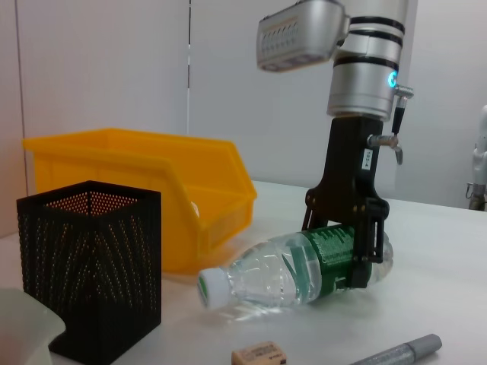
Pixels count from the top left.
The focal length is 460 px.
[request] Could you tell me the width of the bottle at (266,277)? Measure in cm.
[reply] Approximately 5.7 centimeters.
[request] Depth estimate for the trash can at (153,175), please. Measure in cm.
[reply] Approximately 43.9 centimeters.
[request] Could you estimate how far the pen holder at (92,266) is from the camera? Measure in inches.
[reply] Approximately 11.9 inches.
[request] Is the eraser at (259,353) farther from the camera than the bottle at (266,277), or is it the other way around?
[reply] The bottle.
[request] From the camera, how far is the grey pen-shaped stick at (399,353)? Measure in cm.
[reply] Approximately 33.2 centimeters.
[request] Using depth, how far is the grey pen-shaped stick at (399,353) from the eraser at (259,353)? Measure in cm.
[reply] Approximately 10.1 centimeters.
